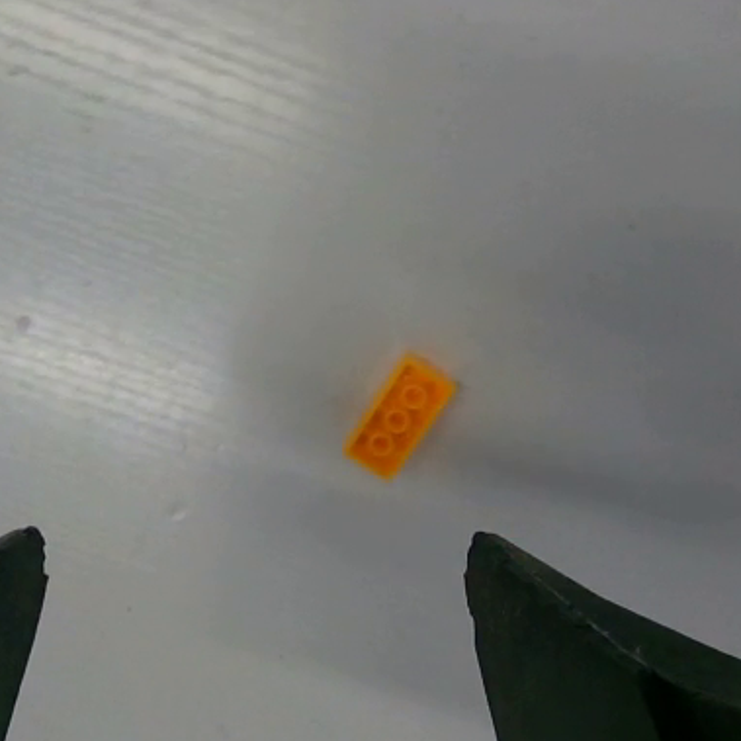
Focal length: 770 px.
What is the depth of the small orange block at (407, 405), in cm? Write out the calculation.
Physical size ≈ 3.2 cm
Opposite edges: (366, 466), (434, 367)
Apparent size = sqrt((434 - 366)^2 + (466 - 367)^2) = 120 px
Depth = focal length * physical size / apparent size = 770 * 3.2 / 120 = 20.5 cm
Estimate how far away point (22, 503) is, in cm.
24.1
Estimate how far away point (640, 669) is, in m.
0.081
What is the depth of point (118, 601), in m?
0.248
